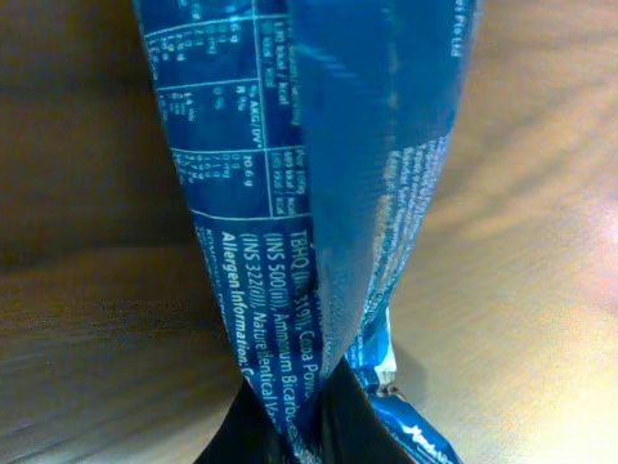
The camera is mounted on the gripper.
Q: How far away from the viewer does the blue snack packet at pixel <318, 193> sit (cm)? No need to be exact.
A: around 7cm
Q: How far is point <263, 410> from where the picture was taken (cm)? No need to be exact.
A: around 6cm
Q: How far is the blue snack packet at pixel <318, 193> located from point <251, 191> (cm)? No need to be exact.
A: around 1cm
